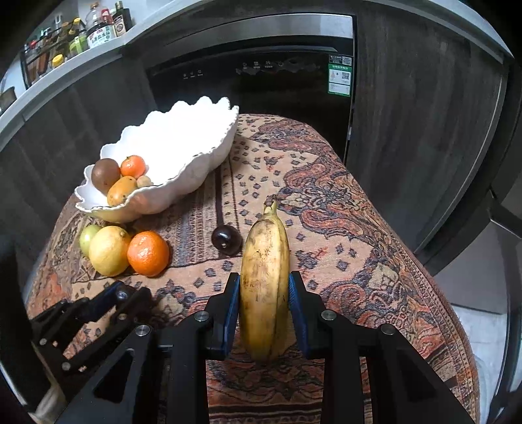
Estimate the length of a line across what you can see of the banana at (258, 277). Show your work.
Real size ≈ 2.7 cm
Edges: (240, 277), (288, 278)
Size in the image = √((288 - 240)² + (278 - 277)²) = 48 px
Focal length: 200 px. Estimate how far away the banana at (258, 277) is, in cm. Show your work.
Depth = focal length × real size / size in the image = 200 × 2.7 / 48 = 11.2 cm
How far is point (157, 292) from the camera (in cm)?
17.2
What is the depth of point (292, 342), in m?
0.131
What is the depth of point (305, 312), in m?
0.081
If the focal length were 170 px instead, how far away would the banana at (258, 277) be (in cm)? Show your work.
Depth = focal length × real size / size in the image = 170 × 2.7 / 48 = 9.6 cm
